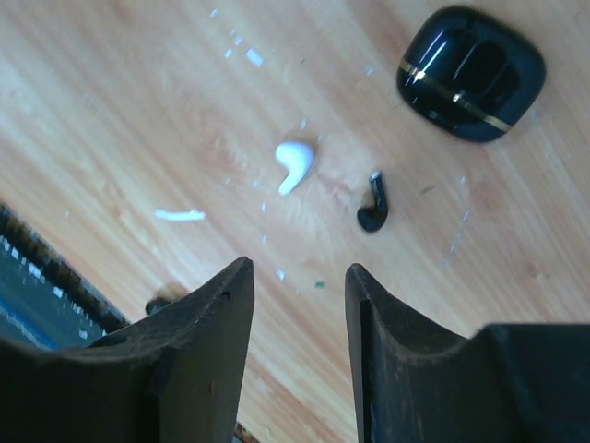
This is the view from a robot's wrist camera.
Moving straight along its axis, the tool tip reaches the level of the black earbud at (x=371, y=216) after five centimetres.
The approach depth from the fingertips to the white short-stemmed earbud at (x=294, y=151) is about seven centimetres.
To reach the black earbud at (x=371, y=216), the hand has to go right.
